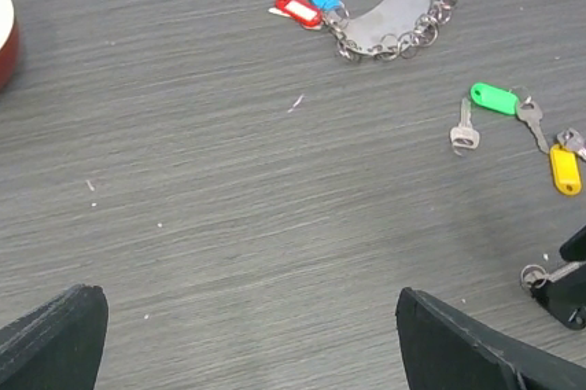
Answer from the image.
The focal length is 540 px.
Would a straight-line move of 0.8 m from the gripper's fingertips be too short to reach the small silver key at column 571, row 140? Return a boolean.
Answer: false
Name the horizontal side of the green-tagged key at column 501, row 100, as seen in the picture, where the gripper is.
Answer: left
